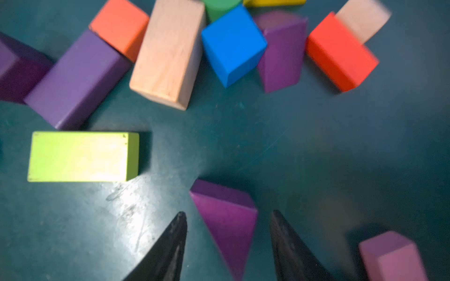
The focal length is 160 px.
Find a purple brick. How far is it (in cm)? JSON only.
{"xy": [68, 95], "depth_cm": 10.5}
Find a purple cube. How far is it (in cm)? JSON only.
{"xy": [389, 253], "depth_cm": 10.6}
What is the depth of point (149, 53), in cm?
9.5
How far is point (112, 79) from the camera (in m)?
0.114
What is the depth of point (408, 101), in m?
0.130
